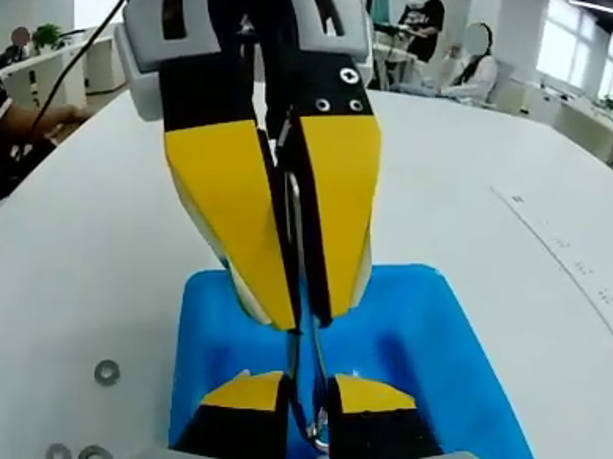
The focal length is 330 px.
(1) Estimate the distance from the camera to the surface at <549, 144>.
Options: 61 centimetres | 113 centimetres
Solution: 61 centimetres
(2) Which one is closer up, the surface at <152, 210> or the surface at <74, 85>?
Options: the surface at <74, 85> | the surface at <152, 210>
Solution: the surface at <152, 210>
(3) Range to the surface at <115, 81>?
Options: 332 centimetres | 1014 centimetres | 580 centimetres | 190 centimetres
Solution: 332 centimetres
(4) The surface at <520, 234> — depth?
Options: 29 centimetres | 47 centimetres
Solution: 29 centimetres
